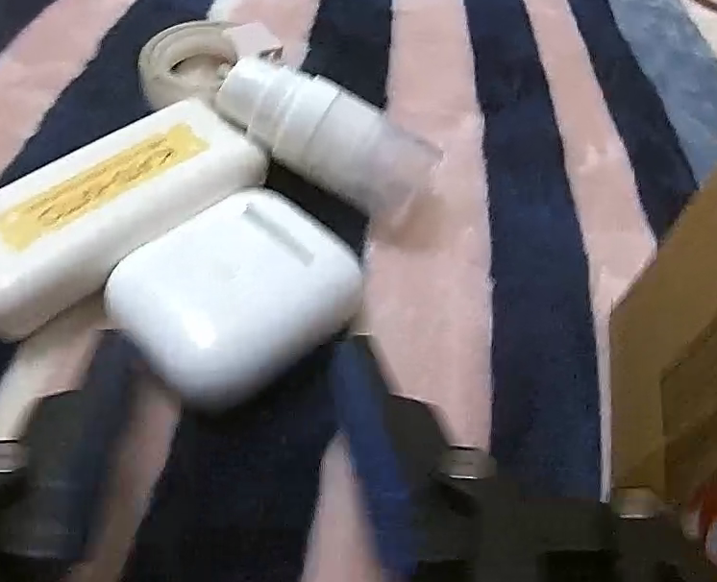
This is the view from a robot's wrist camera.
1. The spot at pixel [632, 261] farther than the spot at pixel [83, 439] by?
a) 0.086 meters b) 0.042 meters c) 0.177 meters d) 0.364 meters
a) 0.086 meters
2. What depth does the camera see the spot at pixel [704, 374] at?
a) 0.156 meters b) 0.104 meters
b) 0.104 meters
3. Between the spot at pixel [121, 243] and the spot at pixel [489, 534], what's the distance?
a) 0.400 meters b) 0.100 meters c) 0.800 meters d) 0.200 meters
b) 0.100 meters
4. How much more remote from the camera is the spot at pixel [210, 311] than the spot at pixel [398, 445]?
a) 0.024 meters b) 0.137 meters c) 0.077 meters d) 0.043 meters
a) 0.024 meters
